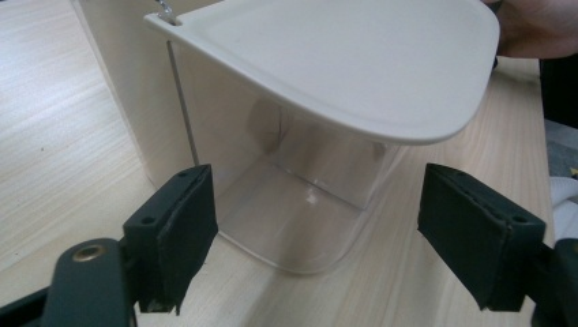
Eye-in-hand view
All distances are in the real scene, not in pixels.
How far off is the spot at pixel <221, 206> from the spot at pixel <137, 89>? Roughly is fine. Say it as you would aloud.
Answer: eighty-nine millimetres
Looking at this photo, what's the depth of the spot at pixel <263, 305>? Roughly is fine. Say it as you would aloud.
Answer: one hundred forty-nine millimetres
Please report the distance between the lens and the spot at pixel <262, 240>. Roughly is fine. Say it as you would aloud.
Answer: one hundred seventy-three millimetres
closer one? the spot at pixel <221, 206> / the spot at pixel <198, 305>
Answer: the spot at pixel <198, 305>
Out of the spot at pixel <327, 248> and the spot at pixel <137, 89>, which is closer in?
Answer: the spot at pixel <137, 89>
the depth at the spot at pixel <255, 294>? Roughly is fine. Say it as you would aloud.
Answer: one hundred fifty-three millimetres
